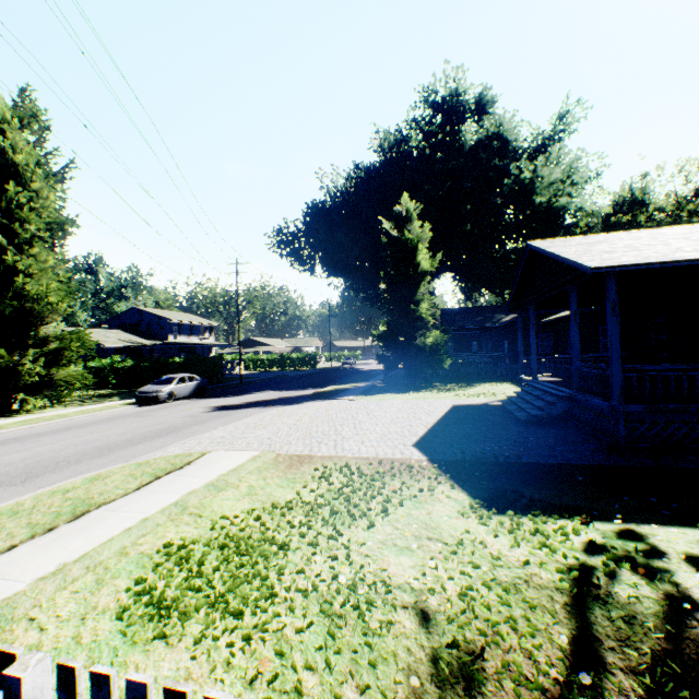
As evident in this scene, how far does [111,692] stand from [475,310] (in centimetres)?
3528

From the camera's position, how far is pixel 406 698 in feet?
10.5

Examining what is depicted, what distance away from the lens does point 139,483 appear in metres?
7.31

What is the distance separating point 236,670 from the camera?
128 inches

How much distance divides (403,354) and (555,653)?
2124 centimetres

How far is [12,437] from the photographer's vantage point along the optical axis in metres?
13.0

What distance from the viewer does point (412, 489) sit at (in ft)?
22.0

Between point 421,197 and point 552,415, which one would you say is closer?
point 552,415

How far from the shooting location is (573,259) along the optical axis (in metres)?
9.46

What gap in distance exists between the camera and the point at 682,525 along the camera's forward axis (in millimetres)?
5035

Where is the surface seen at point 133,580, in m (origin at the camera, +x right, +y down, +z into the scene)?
(-2.63, 2.82, 4.27)

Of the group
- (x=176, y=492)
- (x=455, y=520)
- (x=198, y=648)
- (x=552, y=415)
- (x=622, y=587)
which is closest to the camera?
(x=198, y=648)

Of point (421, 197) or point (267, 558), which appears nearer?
point (267, 558)

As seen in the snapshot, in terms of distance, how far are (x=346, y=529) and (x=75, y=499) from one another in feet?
17.2

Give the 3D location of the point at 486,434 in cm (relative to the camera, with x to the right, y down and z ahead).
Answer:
(419, 259, 1068)

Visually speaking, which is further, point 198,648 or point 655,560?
point 655,560

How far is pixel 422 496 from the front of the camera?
21.0 ft

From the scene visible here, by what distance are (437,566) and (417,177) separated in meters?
43.2

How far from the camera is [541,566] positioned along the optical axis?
4.23 meters

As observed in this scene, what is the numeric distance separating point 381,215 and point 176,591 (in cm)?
4690

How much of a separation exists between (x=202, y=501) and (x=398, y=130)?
2147 inches

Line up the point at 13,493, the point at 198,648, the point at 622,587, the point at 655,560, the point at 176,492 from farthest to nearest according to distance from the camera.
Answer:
the point at 13,493, the point at 176,492, the point at 655,560, the point at 622,587, the point at 198,648

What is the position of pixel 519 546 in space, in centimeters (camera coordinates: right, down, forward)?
(225, 261, 463)
